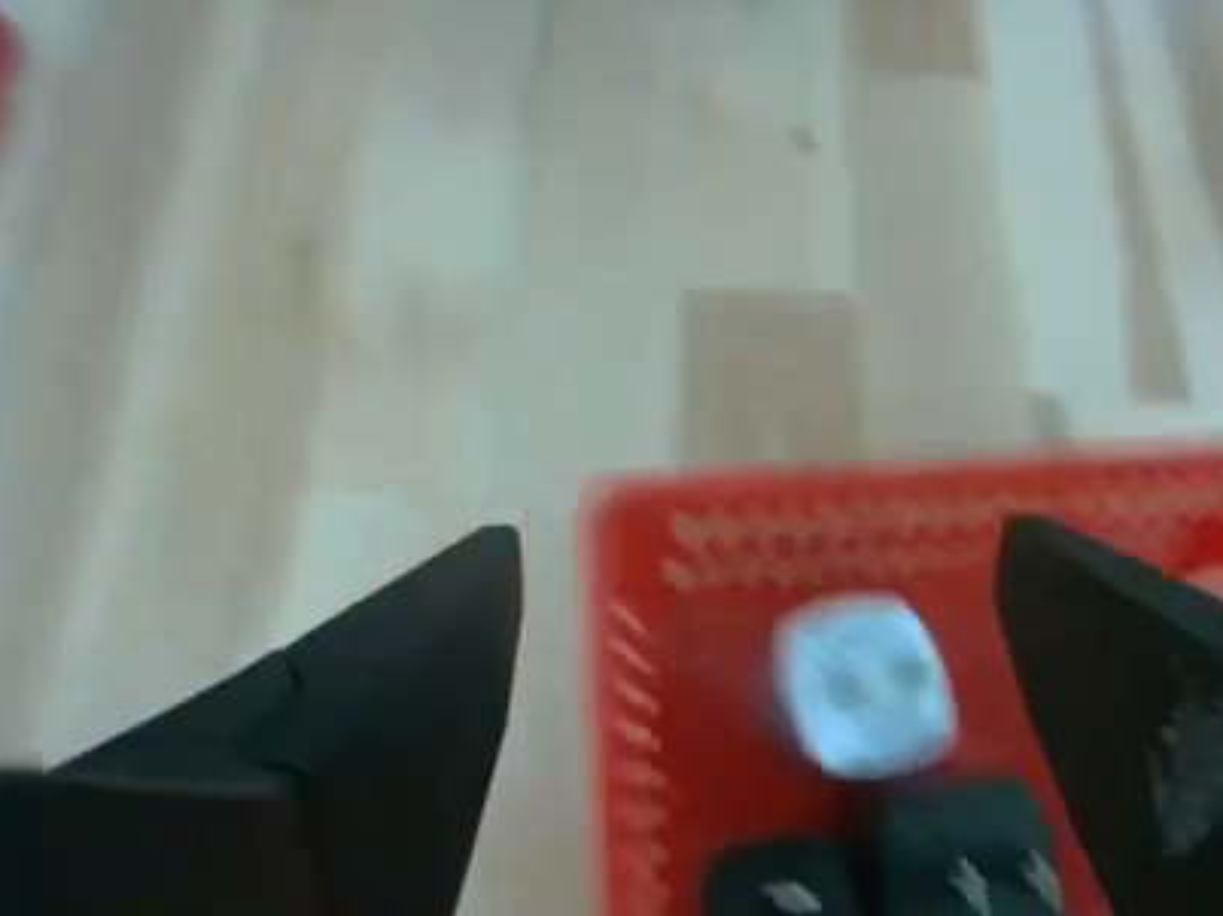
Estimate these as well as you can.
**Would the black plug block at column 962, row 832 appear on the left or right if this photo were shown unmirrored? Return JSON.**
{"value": "right"}

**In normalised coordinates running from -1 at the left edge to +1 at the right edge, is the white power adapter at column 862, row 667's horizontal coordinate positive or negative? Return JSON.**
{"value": "positive"}

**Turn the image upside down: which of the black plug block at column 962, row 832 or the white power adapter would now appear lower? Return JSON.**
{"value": "the white power adapter"}

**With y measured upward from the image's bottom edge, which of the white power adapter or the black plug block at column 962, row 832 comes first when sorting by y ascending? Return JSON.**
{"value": "the black plug block"}

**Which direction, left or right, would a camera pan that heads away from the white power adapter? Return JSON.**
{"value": "left"}

